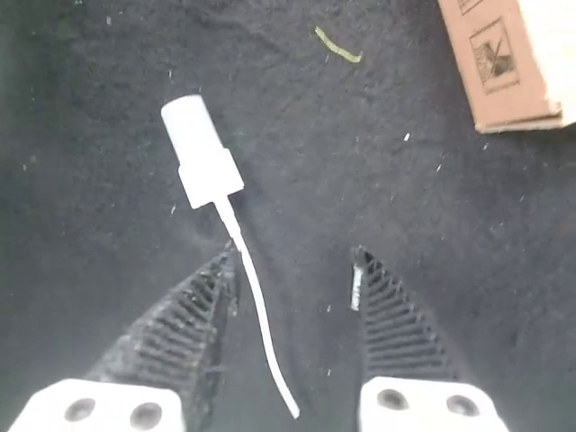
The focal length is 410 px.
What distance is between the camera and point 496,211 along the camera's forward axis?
0.186 m

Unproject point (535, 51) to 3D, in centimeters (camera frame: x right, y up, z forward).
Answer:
(7.9, 5.0, 12.8)

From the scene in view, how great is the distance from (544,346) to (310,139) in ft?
0.487

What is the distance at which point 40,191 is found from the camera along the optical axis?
18.3 cm

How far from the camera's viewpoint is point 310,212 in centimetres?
18.5

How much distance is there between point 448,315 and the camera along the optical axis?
192 mm

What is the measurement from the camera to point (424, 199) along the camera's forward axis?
0.185 metres

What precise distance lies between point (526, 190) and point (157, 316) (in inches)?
6.62

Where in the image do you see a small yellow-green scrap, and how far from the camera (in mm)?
(336,48), 176 mm

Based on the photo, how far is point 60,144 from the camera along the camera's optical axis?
180 millimetres

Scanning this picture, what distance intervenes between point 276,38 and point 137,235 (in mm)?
106

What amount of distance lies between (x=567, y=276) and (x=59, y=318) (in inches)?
9.31

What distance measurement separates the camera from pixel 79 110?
17.8cm

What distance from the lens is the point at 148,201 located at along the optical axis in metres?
0.184

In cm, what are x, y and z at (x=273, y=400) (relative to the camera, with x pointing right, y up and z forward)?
(-0.5, -9.0, 19.6)
